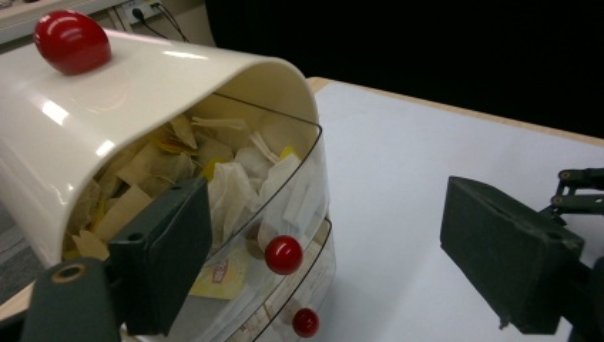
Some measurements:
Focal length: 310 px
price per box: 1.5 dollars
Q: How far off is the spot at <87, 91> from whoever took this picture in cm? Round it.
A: Roughly 12 cm.
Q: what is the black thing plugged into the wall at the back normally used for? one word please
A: power
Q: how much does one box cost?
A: one box costs 1.5 dollars.
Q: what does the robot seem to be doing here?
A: it seems to be reaching toward a cream container with clear drawers, maybe to open or close one.
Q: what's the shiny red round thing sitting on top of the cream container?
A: it looks like a round red knob.
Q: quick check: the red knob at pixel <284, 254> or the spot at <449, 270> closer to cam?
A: The red knob at pixel <284, 254>.
